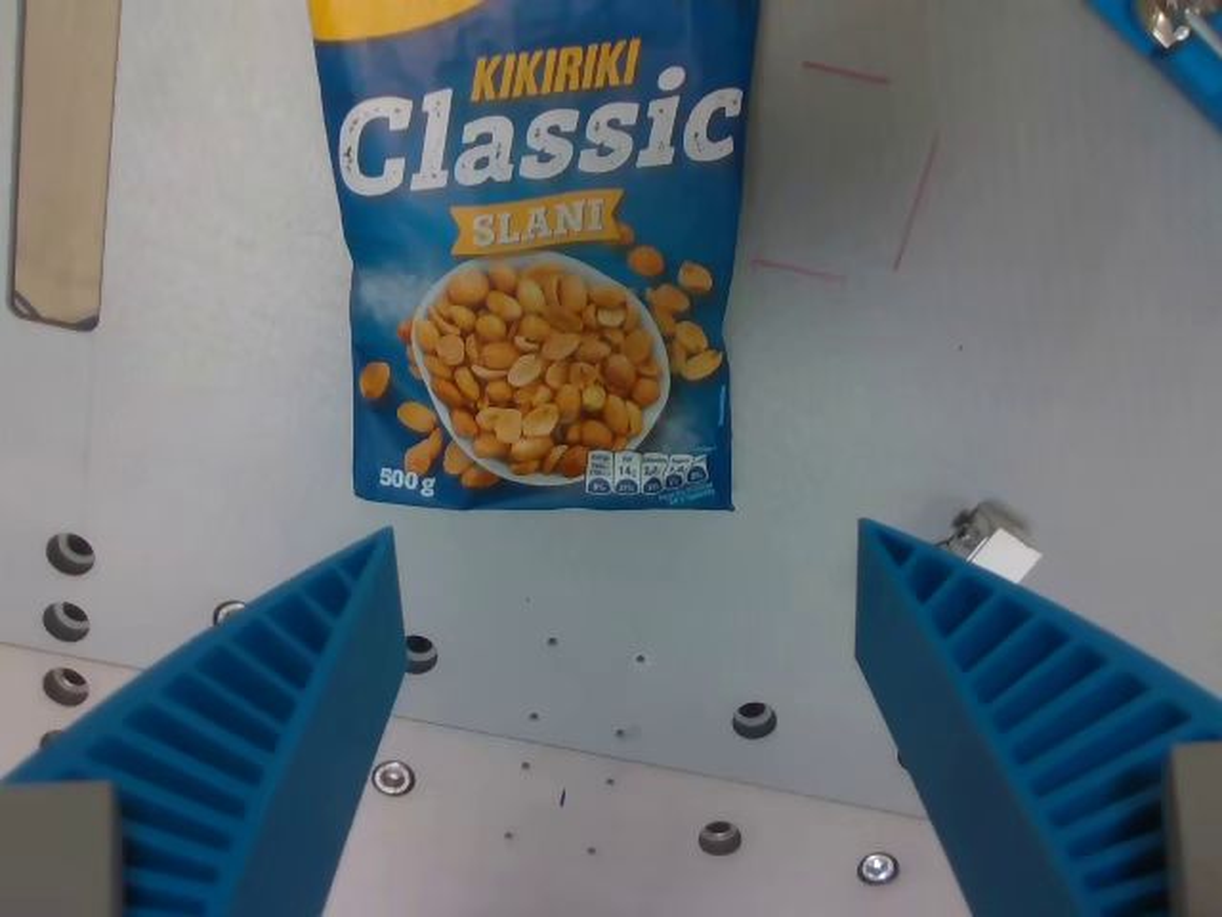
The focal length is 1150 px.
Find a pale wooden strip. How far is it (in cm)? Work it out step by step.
Pixel: (58, 153)
Edges: (15, 160), (109, 166)
Apparent size = √((109 - 15)² + (166 - 160)²) = 94 px
Real size ≈ 2.5 cm
Depth = focal length × real size / apparent size = 1150 × 2.5 / 94 = 30.6 cm
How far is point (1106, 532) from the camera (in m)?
0.363
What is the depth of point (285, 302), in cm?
32.9
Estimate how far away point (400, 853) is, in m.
0.413
